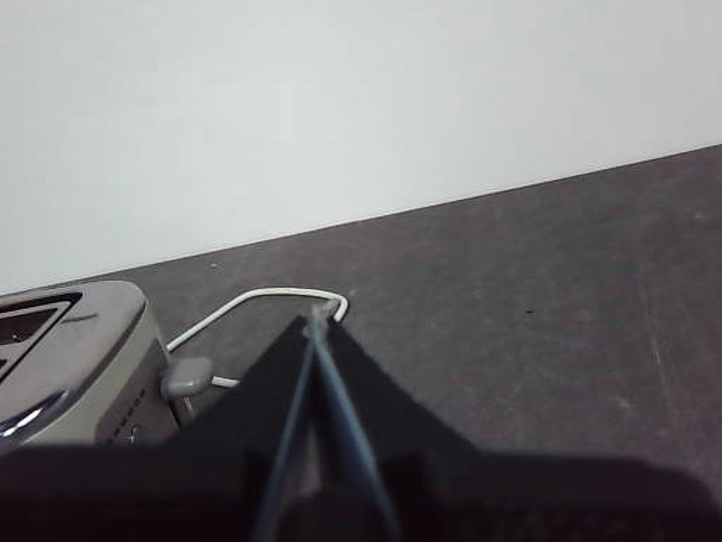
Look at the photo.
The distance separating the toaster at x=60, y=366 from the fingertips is 24.1 cm.
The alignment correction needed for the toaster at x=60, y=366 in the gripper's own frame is 13.5 cm to the left and 12.3 cm down.
